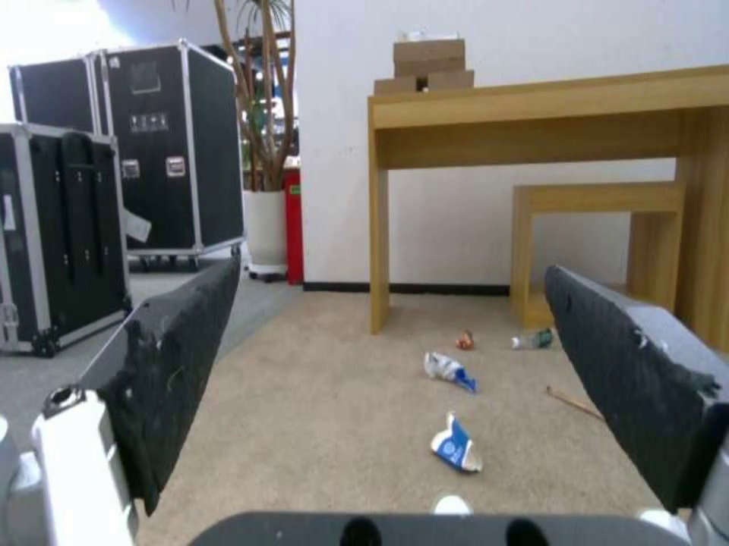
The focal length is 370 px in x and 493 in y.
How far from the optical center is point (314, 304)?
6.579ft

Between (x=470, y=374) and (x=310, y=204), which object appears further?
(x=310, y=204)

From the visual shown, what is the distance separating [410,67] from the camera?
1.45 metres

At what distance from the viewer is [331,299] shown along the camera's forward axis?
2081mm

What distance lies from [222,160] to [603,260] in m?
2.71

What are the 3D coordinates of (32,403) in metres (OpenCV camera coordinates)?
(-1.057, 0.305, 1.168)

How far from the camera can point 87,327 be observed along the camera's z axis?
165.0 cm

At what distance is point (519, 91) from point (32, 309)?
195.6 cm

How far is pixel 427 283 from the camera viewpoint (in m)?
2.11

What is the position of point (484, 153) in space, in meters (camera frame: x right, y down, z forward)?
(0.552, -0.423, 1.709)

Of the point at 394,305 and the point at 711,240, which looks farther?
the point at 394,305

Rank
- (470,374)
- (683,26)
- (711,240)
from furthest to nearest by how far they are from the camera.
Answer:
(683,26) → (711,240) → (470,374)

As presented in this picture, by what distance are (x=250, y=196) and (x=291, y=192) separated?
0.929 ft

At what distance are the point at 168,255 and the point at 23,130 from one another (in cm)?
145.2

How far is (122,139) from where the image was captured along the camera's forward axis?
269.6cm

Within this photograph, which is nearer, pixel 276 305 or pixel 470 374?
pixel 470 374

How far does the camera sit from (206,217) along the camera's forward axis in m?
2.84

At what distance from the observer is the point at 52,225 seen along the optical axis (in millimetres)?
1473

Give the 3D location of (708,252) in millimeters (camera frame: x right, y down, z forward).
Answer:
(1307, -65, 1397)

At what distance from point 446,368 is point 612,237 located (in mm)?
1270

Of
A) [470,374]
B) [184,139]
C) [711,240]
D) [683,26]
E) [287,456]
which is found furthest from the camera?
[184,139]

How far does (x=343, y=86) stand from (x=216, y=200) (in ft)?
4.72

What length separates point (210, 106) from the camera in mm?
2837
